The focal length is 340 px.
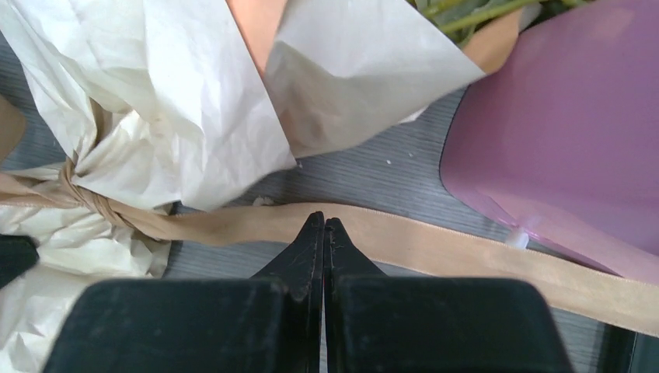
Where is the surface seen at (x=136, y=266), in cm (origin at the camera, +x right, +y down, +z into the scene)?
(-8.3, 3.4, 14.2)

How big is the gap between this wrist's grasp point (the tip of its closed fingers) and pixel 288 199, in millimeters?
32

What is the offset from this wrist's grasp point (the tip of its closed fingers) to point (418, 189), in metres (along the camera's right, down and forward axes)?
(0.048, -0.016, 0.025)

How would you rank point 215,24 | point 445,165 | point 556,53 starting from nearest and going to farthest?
point 215,24, point 556,53, point 445,165

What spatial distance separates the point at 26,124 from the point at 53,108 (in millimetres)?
54

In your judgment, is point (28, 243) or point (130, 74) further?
point (28, 243)

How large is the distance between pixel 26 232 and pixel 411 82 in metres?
0.156

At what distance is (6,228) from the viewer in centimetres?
12.8

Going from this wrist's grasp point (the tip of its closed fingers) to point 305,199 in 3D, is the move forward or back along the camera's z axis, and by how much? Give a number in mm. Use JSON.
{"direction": "forward", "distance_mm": 24}

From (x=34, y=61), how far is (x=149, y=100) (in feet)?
0.186

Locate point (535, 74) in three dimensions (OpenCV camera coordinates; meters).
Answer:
(0.075, -0.042, 0.123)

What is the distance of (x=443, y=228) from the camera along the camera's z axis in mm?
176

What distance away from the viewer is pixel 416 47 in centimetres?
9.2

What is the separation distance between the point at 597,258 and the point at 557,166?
0.076 m

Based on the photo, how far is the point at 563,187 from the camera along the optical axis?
0.342ft

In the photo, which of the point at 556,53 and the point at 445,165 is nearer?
the point at 556,53

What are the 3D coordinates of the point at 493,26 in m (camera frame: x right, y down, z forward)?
(0.063, -0.063, 0.130)

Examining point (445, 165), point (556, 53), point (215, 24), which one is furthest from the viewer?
point (445, 165)

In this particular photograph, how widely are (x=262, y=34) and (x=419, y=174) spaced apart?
0.110 meters

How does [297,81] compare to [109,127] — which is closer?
[297,81]

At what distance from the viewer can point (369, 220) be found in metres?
0.173

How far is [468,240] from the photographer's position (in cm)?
17.5

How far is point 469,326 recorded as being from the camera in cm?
3.2

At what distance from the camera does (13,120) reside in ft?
0.517

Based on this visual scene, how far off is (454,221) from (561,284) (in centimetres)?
6.3

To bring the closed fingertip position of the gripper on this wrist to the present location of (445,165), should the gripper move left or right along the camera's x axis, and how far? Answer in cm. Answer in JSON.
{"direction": "right", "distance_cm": 6.0}

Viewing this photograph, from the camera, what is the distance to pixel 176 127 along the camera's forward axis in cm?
9.8
